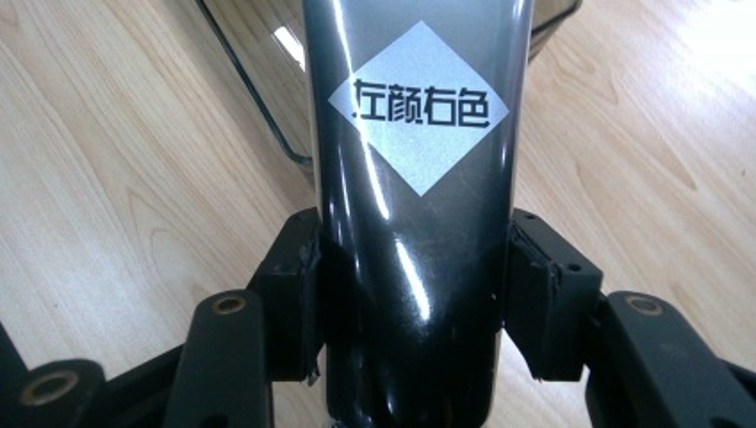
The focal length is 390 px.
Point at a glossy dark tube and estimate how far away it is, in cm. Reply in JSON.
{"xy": [416, 63], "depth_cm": 7.2}
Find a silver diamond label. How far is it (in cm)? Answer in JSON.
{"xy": [423, 109], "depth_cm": 7.3}
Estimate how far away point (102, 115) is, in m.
0.24
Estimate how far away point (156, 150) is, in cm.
24.1
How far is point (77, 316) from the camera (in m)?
0.23
